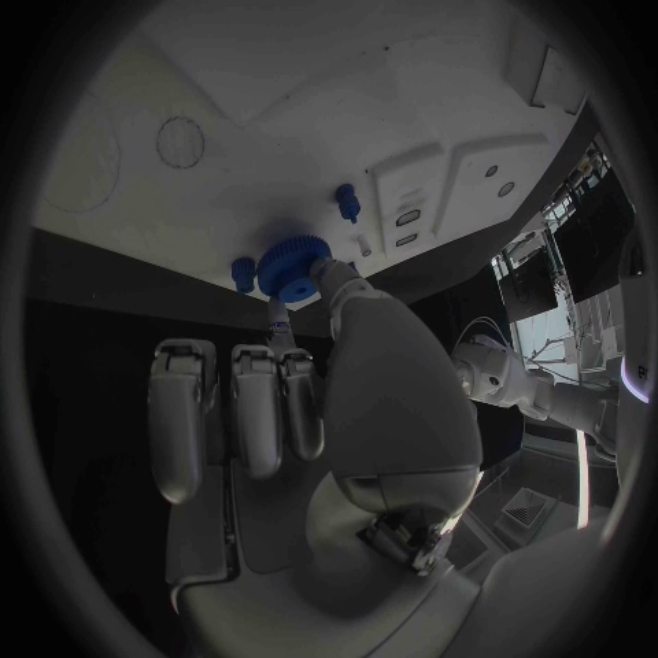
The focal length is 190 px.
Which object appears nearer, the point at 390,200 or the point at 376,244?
the point at 390,200

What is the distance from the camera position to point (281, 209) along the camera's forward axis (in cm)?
11.2

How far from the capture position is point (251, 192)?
3.63 inches

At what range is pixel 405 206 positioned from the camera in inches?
5.12

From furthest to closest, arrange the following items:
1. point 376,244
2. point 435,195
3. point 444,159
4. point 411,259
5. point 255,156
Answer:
point 411,259 > point 376,244 > point 435,195 > point 444,159 > point 255,156

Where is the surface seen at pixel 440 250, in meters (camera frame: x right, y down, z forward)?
(0.187, -0.102, 0.253)

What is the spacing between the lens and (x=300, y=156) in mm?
82

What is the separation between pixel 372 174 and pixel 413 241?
109 mm

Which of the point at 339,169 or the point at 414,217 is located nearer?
the point at 339,169

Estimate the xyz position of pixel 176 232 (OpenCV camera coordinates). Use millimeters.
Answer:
(-98, -51, 91)

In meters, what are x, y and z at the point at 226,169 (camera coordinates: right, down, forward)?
(-0.051, -0.066, 0.073)

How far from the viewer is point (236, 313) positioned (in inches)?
9.81

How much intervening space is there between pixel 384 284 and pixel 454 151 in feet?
0.81

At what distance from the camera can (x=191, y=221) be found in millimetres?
90

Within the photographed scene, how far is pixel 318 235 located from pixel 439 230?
0.14m

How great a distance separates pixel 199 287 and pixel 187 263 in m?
0.04

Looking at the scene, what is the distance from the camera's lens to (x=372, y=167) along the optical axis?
0.326 ft

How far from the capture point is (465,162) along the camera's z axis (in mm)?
91

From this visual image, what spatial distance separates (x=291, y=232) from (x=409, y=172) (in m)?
0.09

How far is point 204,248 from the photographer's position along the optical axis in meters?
0.12

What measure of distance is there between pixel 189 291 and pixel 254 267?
3.11 inches

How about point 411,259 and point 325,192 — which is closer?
point 325,192

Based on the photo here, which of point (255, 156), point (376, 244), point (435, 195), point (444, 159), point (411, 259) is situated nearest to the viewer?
point (255, 156)
